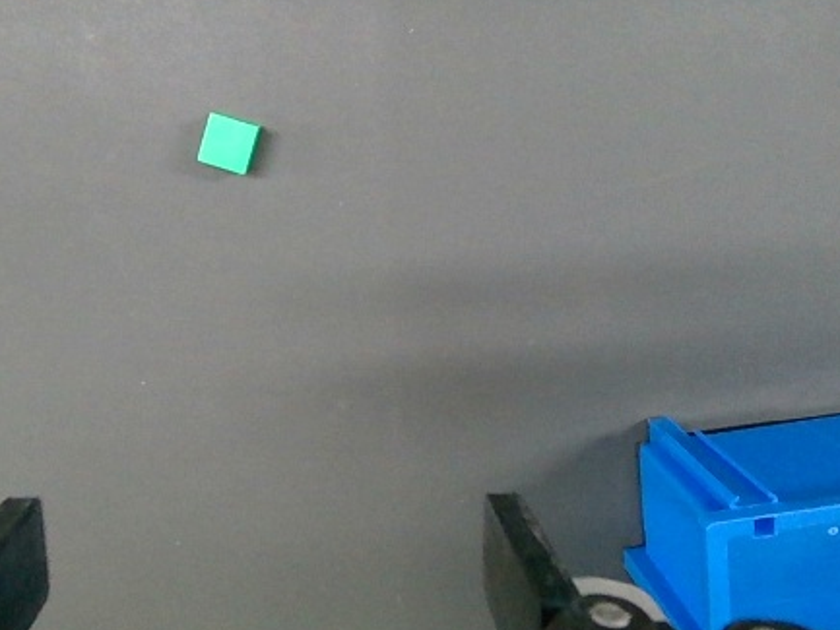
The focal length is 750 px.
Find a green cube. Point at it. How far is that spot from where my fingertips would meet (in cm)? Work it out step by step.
Where the fingertips would meet: pixel (267, 546), depth ~ 16.4 cm
Green cube: pixel (229, 144), depth ~ 52.9 cm
Forward = object depth - fingertip depth = 52.9 - 16.4 = 36.5 cm
Right of the fingertips ~ -4.9 cm
Down from the fingertips ~ -14.5 cm
Straight-line distance = sqrt(forward**2 + right**2 + down**2) = sqrt(36.5**2 + (-4.9)**2 + (-14.5)**2) = 39.6 cm
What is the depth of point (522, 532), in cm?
13.0
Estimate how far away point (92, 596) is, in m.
0.643
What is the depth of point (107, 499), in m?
0.623
